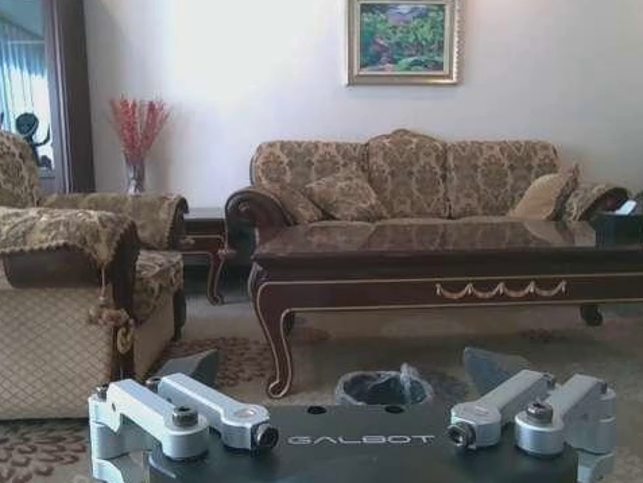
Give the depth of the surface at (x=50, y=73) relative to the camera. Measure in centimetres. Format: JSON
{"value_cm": 320.1}
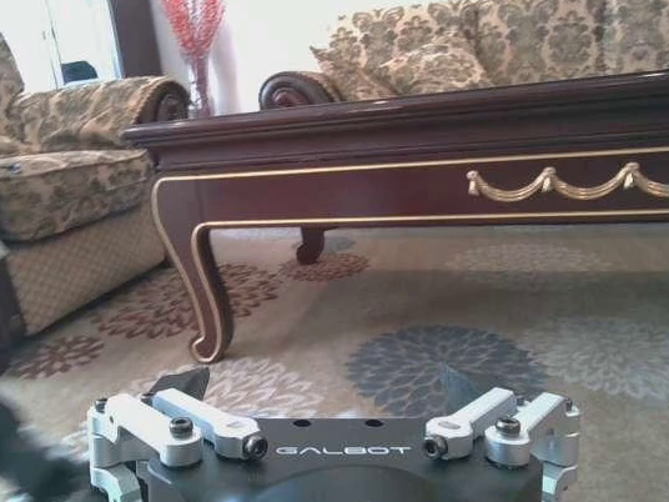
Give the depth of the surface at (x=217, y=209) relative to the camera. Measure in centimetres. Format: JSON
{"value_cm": 93.1}
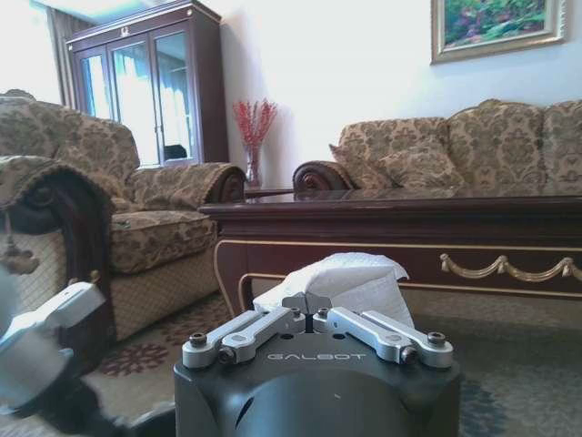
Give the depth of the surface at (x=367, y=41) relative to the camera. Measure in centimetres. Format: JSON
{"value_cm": 274.5}
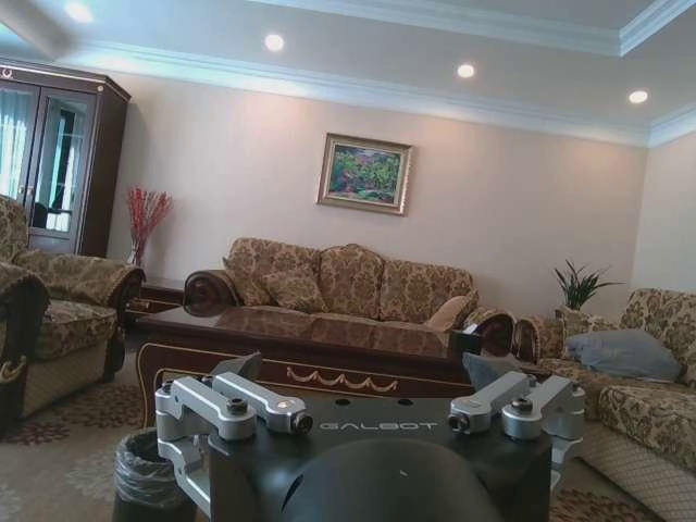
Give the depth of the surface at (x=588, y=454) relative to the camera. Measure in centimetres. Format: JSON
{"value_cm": 196.4}
